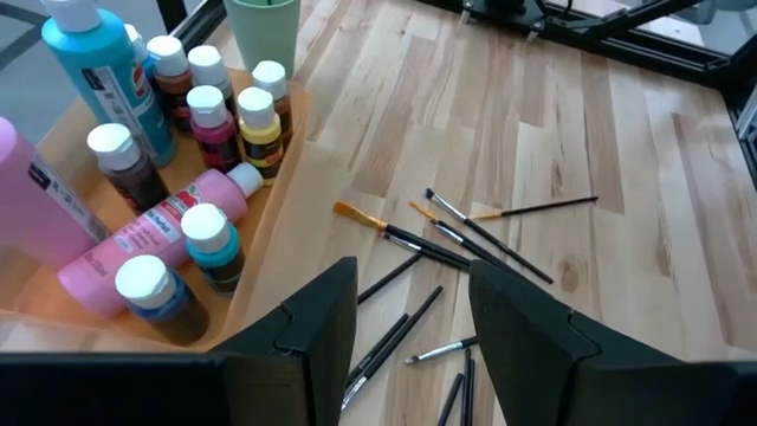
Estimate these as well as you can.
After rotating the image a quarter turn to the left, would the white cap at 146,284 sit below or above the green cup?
Below
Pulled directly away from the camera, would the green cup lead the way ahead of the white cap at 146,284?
Yes
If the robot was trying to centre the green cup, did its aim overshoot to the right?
Yes
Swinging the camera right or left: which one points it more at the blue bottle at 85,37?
Left
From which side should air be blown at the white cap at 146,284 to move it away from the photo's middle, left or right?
Right
